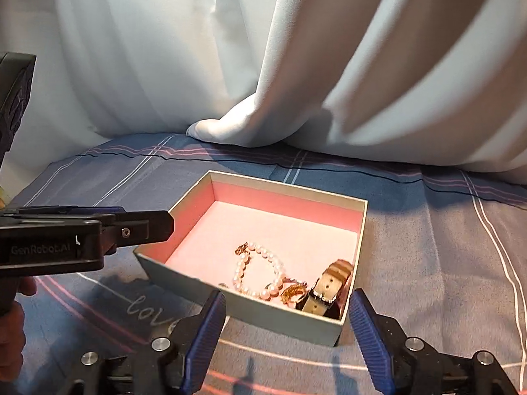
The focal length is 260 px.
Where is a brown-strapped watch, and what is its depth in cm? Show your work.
Pixel: (320, 301)
Endpoints: (317, 314), (330, 264)
Size in the image = √((330 - 317)² + (314 - 264)²) = 52 px
Physical size ≈ 3.9 cm
Depth = focal length × physical size / size in the image = 260 × 3.9 / 52 = 19.5 cm
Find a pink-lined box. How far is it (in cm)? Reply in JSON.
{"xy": [310, 229], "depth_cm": 30.3}
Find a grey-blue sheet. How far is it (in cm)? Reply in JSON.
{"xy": [476, 263], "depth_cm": 23.5}
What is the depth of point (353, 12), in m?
0.185
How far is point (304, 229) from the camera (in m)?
0.303
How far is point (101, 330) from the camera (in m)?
0.191
